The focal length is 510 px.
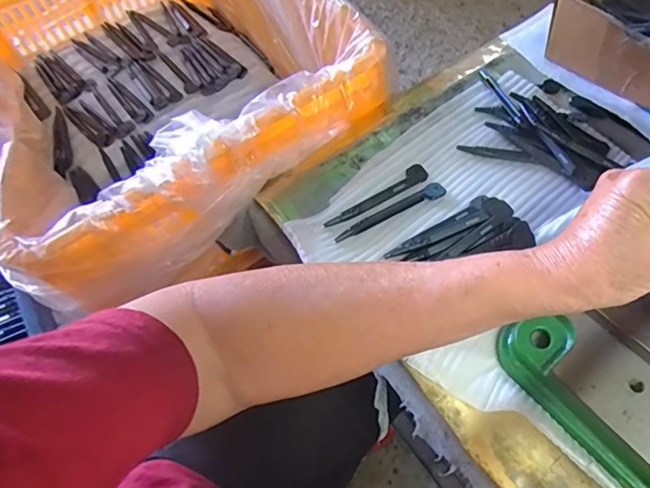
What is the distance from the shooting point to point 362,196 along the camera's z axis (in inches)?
16.47

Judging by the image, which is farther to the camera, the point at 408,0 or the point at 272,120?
the point at 408,0

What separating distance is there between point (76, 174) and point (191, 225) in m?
0.303

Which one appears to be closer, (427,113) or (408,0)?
(427,113)

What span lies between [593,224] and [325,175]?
0.238 meters

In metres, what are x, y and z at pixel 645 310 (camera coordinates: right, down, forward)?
(0.200, 0.041, 0.291)

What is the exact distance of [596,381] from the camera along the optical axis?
0.942ft

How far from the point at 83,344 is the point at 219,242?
0.696 feet

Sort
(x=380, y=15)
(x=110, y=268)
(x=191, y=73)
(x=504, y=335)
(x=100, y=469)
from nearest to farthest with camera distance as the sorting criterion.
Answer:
(x=100, y=469) < (x=504, y=335) < (x=110, y=268) < (x=191, y=73) < (x=380, y=15)

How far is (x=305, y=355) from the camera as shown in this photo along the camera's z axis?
28.1cm

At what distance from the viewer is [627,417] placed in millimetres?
274

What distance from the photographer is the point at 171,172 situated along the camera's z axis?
1.356 feet

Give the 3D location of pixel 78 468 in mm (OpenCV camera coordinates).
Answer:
(-95, 89, 223)

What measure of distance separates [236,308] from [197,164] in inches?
6.55

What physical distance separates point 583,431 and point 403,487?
559mm

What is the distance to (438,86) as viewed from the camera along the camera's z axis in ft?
1.560

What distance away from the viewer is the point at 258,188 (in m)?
0.446

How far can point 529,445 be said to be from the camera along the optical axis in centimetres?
30.8

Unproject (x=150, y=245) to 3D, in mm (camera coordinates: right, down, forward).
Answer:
(-131, 1, 428)

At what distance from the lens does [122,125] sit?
65.8 cm

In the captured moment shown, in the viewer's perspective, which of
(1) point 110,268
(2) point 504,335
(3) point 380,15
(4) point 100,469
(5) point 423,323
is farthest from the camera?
(3) point 380,15

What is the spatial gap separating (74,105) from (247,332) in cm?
54.4

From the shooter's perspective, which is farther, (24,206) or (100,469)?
(24,206)
